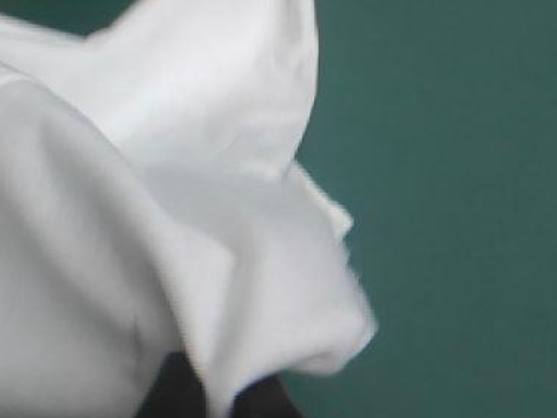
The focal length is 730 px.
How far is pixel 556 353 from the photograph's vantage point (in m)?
0.36

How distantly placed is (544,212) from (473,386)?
92 mm

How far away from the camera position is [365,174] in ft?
1.22

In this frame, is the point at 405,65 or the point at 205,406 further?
the point at 405,65

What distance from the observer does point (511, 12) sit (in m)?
0.39

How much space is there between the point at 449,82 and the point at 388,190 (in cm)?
6.5

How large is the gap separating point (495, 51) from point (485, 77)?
0.60 inches

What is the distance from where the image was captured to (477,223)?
1.221ft

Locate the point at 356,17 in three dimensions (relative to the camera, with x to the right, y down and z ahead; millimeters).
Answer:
(40, -100, 387)

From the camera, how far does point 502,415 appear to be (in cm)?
35.6

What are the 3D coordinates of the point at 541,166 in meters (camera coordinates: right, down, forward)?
(0.129, -0.021, 0.380)

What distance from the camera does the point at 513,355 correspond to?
0.36 meters

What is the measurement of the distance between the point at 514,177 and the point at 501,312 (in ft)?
0.22

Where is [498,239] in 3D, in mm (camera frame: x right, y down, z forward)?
(107, 15, 372)

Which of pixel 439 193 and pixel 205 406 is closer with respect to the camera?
pixel 205 406

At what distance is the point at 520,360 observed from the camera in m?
0.36

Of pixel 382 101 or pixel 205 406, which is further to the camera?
pixel 382 101

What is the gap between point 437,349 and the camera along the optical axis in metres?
0.36

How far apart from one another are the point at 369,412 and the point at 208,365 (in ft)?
0.84

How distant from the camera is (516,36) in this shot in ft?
1.28

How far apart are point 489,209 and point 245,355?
282 mm
